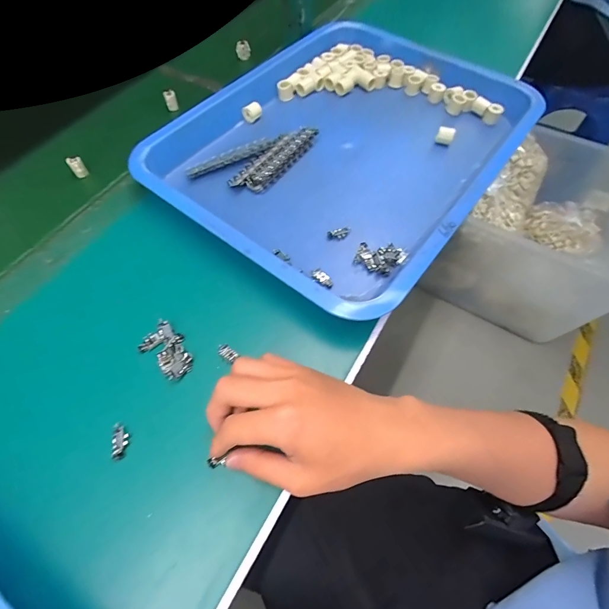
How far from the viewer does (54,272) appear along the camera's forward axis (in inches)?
14.22

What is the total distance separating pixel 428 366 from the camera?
109.1 cm

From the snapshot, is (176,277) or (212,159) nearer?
(176,277)

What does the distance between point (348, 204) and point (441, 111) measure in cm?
22.5

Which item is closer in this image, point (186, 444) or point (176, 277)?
point (186, 444)

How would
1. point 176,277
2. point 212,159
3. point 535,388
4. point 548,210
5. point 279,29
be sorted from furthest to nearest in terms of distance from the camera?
point 548,210 → point 535,388 → point 279,29 → point 212,159 → point 176,277

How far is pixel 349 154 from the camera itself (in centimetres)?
43.6

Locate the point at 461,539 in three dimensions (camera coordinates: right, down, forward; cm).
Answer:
(14.2, 21.3, 31.6)

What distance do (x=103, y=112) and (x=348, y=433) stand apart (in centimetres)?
53.4

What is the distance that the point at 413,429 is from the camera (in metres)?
0.252

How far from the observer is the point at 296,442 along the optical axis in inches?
8.81

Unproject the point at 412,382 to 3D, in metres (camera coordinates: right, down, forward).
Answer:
(0.338, 0.245, 1.095)

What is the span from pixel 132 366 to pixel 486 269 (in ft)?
3.185

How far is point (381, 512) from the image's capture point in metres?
0.320

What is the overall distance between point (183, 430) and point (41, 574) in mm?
135

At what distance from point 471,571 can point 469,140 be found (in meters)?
0.484

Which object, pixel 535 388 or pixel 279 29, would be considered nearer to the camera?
pixel 279 29

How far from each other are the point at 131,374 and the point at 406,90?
1.710 feet

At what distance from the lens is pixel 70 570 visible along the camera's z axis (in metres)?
0.250

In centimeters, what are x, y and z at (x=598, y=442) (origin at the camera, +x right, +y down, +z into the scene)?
(25.4, 11.9, 30.1)

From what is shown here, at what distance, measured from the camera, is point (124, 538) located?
11.01 inches

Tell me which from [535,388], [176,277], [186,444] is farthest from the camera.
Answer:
[535,388]

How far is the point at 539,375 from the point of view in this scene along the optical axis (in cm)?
105.8
